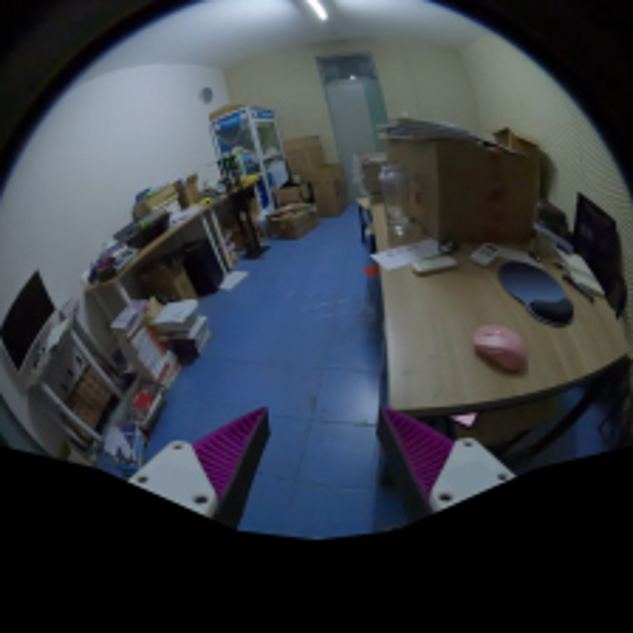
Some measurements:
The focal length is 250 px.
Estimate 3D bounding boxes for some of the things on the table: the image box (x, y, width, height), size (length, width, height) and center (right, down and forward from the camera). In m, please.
pink computer mouse: [475, 325, 53, 48], [0.105, 0.064, 0.033], [0.297, 0.053, 0.311] m

